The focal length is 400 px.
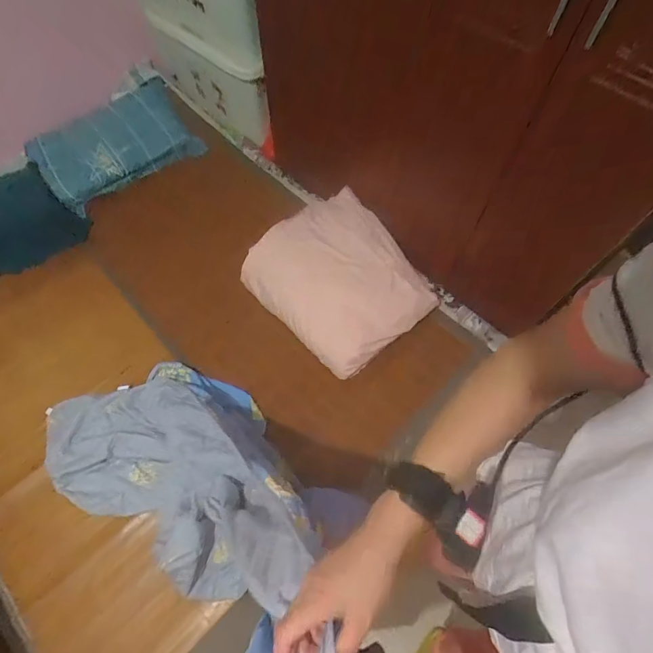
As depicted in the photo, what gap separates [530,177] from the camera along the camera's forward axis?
91.2 cm

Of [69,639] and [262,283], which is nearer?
[69,639]

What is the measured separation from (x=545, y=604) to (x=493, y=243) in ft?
3.462

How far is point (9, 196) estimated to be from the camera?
1471 millimetres

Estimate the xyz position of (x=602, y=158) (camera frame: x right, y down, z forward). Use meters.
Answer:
(0.585, -0.355, 0.856)

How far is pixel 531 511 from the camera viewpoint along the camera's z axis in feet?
1.234

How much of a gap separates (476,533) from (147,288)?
140.8 centimetres

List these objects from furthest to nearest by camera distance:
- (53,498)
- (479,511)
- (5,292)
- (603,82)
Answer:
(5,292), (53,498), (603,82), (479,511)

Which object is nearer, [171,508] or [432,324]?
[171,508]

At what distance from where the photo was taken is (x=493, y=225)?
3.737 ft

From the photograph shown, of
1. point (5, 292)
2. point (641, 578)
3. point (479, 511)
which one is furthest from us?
point (5, 292)

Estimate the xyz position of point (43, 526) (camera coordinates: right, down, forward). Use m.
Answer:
(-0.790, 0.559, 1.128)

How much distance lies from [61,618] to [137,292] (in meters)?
0.964

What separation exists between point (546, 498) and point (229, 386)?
1082 millimetres

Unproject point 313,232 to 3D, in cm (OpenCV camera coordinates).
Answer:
(-4.5, -31.8, 136.7)

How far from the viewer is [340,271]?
1301 mm

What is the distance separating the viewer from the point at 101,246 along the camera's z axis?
139.8cm

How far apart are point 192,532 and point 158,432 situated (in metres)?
0.324

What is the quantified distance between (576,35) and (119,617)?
151.4 centimetres

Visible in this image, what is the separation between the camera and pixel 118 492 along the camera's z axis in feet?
3.725

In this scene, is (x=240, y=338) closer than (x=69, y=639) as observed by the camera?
No

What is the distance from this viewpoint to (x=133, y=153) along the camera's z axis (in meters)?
1.675

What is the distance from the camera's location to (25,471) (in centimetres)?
125.8
